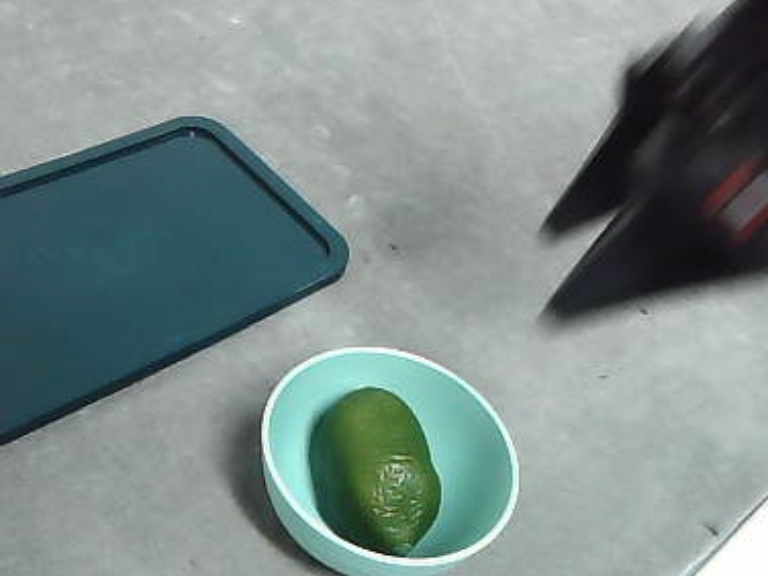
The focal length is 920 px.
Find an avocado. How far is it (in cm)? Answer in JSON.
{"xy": [372, 466], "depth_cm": 42.6}
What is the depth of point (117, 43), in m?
0.667
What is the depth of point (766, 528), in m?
0.502
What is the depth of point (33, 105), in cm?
60.6
